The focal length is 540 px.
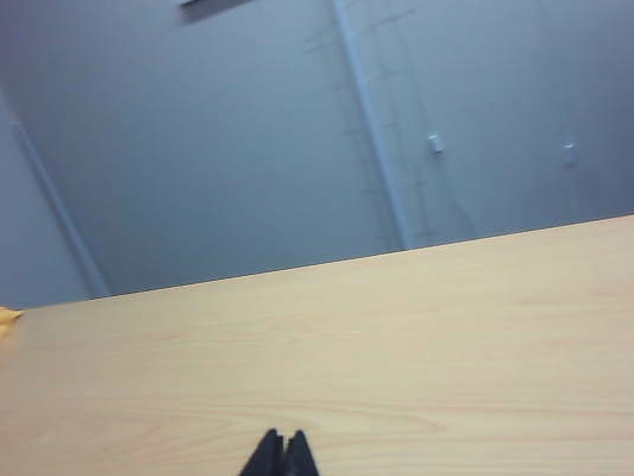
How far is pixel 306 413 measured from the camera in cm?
49.1

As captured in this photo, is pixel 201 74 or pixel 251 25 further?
pixel 201 74

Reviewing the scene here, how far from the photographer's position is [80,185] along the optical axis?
2618 mm

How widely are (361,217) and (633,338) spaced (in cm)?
179.2

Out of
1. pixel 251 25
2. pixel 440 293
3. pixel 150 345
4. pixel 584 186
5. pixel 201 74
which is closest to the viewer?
pixel 440 293

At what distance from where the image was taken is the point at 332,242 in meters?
2.331

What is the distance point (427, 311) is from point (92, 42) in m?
2.154

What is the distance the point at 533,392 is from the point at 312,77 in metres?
1.792

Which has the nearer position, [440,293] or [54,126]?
[440,293]

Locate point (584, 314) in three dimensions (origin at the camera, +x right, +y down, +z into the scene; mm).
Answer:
(250, 72, 497)

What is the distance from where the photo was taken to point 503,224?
2026mm

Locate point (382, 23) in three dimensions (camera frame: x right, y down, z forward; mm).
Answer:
(228, -745, 1883)

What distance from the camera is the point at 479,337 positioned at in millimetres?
516

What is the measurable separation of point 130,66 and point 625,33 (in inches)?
71.79

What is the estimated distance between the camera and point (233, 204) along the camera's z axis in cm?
241.1

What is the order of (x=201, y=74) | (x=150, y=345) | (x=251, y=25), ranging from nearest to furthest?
(x=150, y=345) → (x=251, y=25) → (x=201, y=74)

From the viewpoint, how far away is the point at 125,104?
7.727 feet

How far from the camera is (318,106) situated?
208.6cm

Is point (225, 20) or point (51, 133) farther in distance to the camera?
point (51, 133)

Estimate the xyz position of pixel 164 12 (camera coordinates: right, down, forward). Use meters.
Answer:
(-0.582, -0.864, 2.118)

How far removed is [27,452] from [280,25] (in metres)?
1.744

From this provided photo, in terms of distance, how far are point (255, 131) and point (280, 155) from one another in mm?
138

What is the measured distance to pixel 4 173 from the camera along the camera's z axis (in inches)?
97.03
